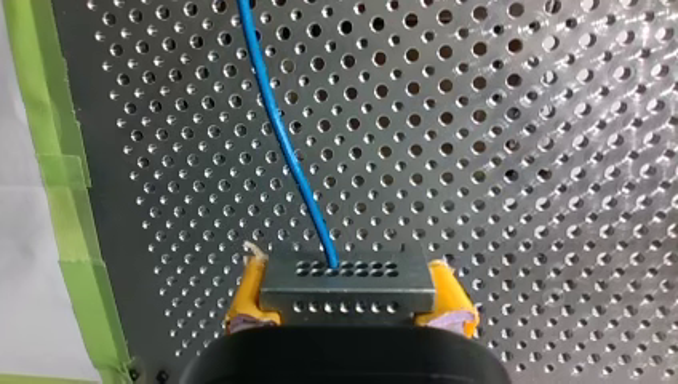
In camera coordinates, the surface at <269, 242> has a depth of 36 centimeters.
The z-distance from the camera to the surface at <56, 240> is 40 centimeters.
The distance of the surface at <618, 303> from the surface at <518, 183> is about 11 centimeters.
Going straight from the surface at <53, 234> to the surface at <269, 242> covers 19 centimeters.
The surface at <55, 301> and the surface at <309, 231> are 25 centimeters apart.
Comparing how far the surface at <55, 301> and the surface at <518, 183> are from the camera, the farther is the surface at <55, 301>.
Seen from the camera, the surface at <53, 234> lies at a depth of 40 centimeters.
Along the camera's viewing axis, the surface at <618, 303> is 33 centimeters out.
